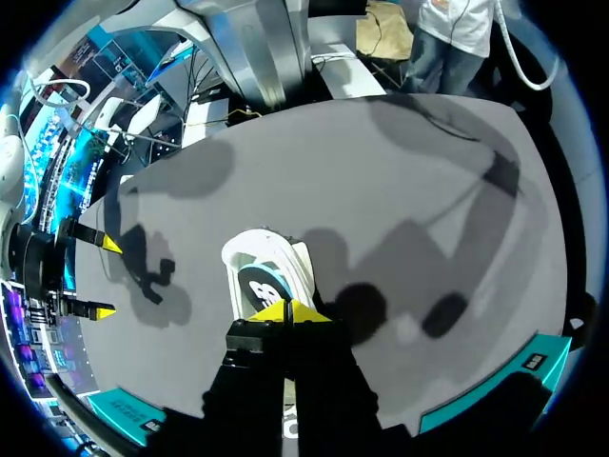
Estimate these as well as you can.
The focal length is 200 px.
How much further from the lens than the surface at (229, 248) is the surface at (218, 93)? Approximately 20.0 inches
Camera-wise, the surface at (423, 107) or the surface at (325, 85), which is closer? The surface at (423, 107)
If I drew a straight line from the surface at (229, 248) to the surface at (325, 85), how long would it be? Approximately 29.4 inches
